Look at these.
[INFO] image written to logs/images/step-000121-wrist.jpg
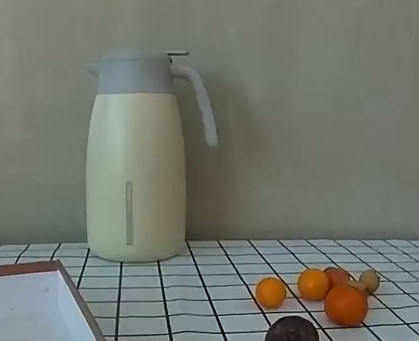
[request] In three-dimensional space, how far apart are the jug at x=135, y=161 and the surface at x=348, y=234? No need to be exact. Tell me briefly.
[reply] My estimate is 40 cm.
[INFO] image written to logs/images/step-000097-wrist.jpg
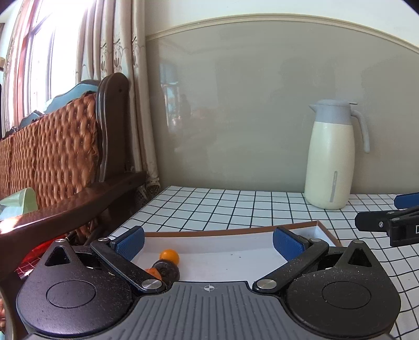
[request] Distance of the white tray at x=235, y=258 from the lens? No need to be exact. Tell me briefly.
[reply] 31 cm from the camera.
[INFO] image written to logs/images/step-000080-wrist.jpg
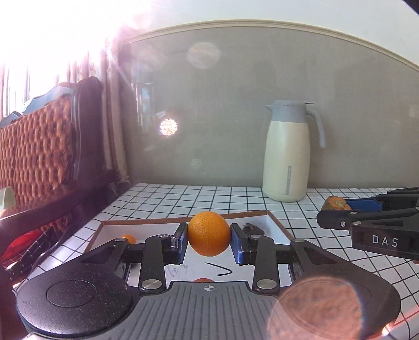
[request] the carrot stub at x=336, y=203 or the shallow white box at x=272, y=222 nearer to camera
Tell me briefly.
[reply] The carrot stub, I think.
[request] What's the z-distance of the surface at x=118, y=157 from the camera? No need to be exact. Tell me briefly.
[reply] Approximately 66 cm.
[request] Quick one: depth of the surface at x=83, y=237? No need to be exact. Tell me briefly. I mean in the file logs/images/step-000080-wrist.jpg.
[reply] About 35 cm.
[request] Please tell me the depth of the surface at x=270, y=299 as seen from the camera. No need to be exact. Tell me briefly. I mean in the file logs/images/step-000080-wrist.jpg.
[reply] I'd estimate 5 cm.
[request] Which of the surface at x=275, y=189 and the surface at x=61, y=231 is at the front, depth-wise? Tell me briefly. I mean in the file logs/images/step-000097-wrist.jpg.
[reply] The closer one is the surface at x=61, y=231.
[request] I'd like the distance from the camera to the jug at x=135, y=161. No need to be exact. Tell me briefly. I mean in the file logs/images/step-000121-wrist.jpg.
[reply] Somewhere near 59 cm.
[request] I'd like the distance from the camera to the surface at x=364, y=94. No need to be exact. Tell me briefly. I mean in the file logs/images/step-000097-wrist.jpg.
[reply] Estimated at 42 cm.
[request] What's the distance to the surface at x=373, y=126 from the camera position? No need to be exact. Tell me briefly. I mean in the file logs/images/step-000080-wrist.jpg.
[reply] It's about 51 cm away.
